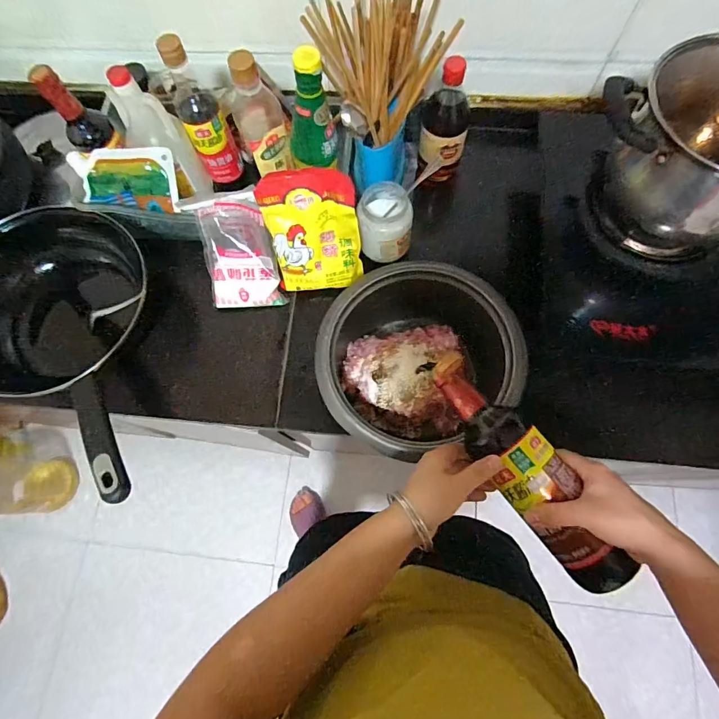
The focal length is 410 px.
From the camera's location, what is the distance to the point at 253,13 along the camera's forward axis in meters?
0.766

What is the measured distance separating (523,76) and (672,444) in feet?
2.317

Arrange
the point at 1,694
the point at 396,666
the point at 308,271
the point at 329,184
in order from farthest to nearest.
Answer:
the point at 1,694 → the point at 308,271 → the point at 329,184 → the point at 396,666

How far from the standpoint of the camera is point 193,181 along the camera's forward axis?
674 mm

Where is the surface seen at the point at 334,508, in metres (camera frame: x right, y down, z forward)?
(-0.081, 0.481, 1.338)

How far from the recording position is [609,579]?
39.6cm

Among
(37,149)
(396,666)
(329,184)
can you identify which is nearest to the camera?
(396,666)

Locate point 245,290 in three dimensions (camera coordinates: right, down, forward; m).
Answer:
(-0.180, -0.109, 0.652)

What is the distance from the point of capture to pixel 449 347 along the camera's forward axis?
0.585 m

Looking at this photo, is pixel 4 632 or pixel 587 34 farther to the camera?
pixel 4 632

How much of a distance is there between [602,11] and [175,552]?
1668 mm

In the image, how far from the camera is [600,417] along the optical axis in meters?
0.784

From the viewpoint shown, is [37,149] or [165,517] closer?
[37,149]

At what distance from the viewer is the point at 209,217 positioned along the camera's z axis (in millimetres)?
620

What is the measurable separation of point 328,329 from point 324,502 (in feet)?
3.082

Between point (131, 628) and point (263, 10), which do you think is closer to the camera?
point (263, 10)

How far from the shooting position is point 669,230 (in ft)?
1.687

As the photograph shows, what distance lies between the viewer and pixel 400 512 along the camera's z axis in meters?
0.378

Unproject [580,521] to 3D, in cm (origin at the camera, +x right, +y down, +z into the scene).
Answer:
(20.6, 15.1, 38.6)

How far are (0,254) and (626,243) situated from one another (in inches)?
36.92

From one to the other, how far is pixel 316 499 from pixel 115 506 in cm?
66.2

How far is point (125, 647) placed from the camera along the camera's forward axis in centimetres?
127.6

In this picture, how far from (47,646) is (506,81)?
1.896 meters
